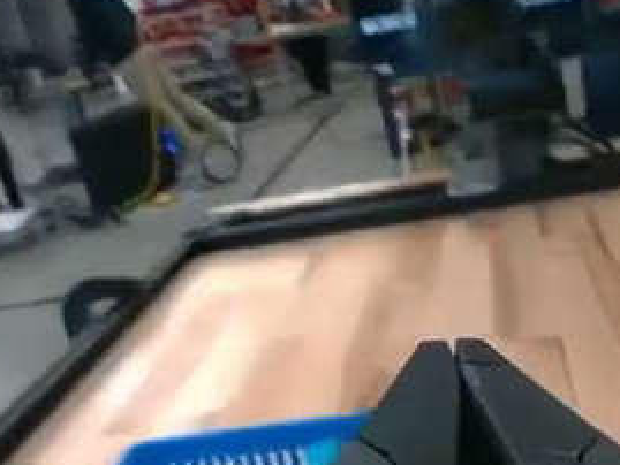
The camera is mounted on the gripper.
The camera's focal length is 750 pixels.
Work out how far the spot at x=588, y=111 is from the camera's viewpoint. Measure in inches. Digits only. 40.2
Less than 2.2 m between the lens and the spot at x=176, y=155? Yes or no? No
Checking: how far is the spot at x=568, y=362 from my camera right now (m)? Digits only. 0.442
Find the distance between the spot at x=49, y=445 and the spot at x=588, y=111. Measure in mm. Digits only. 823
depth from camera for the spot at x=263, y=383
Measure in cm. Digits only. 51.8
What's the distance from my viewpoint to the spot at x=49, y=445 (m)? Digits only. 0.509
